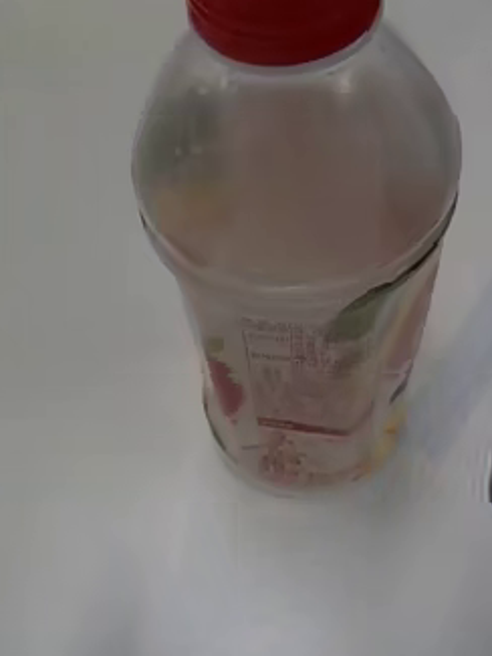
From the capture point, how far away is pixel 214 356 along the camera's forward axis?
0.192 meters

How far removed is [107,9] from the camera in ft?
1.306

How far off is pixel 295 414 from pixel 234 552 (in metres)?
0.087

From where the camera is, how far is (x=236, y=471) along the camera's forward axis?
0.285m

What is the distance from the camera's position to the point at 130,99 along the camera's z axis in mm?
368

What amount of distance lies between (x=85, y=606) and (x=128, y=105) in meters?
0.219

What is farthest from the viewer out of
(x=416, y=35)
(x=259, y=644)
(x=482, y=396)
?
(x=416, y=35)

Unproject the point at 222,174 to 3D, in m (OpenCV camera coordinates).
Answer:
(-0.004, -0.028, 0.141)

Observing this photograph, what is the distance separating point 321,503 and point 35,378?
0.388ft

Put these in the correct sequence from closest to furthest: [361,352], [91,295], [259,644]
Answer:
1. [361,352]
2. [259,644]
3. [91,295]

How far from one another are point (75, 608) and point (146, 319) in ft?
0.353

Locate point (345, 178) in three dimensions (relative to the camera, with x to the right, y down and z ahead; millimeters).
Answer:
(18, -27, 140)

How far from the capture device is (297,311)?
15.9 cm

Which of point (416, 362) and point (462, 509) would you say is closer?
point (462, 509)

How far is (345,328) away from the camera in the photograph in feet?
0.549

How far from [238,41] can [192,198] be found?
0.114 ft

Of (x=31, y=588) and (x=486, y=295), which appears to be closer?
(x=31, y=588)

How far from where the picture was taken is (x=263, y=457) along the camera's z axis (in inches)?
9.69

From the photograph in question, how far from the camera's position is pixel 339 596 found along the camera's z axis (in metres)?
0.265

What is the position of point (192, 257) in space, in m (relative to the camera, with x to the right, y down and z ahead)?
(-0.011, -0.014, 0.155)

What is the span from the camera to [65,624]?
0.268 metres

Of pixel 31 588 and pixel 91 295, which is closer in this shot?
pixel 31 588

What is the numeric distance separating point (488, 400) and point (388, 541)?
0.062 meters
